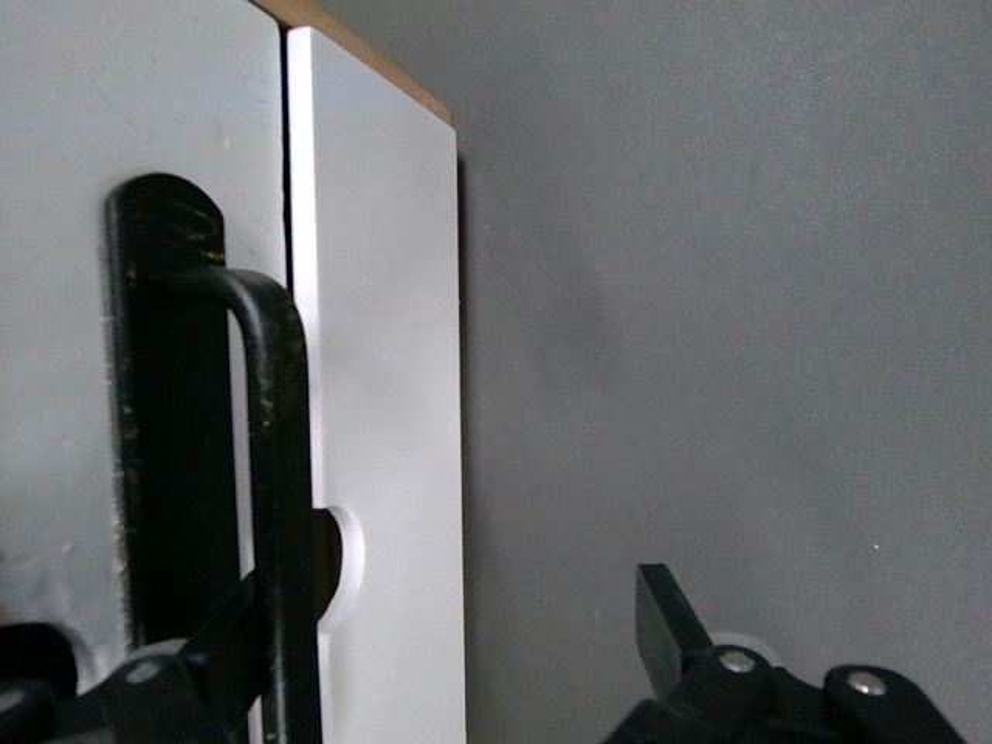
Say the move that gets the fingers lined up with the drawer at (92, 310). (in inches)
left 2.9 inches, then up 3.1 inches
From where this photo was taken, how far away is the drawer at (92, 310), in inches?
4.8 inches
